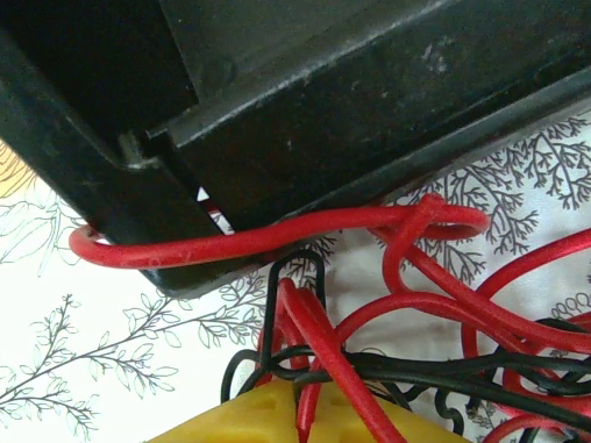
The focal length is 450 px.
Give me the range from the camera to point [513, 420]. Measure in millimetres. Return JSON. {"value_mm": 84}
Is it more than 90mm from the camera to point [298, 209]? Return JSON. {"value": false}
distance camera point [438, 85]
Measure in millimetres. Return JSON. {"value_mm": 63}
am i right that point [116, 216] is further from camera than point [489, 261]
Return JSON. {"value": false}
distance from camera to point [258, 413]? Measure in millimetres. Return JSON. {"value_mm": 75}
